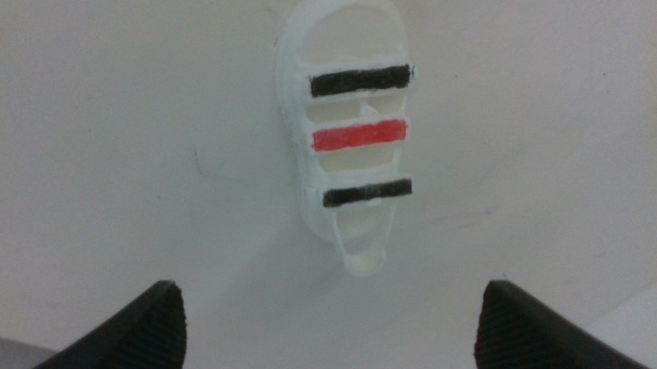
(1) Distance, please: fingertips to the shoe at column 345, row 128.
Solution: 9 cm
